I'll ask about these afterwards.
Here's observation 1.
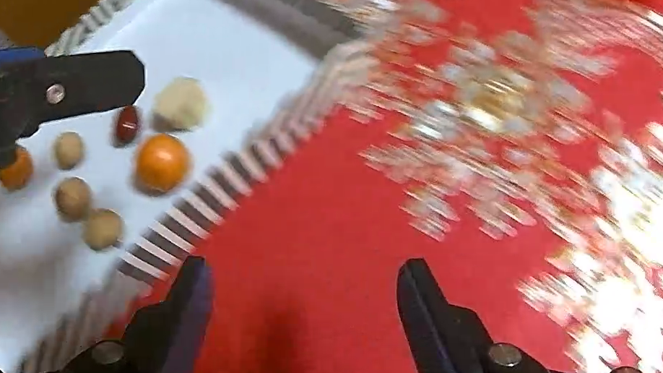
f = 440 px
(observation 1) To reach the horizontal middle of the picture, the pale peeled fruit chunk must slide right.
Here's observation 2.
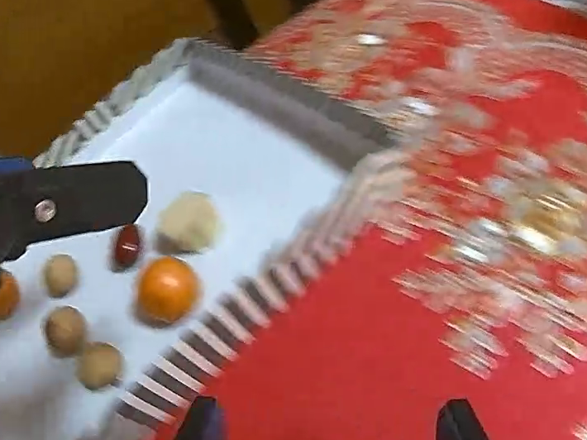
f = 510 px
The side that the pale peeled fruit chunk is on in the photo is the left.
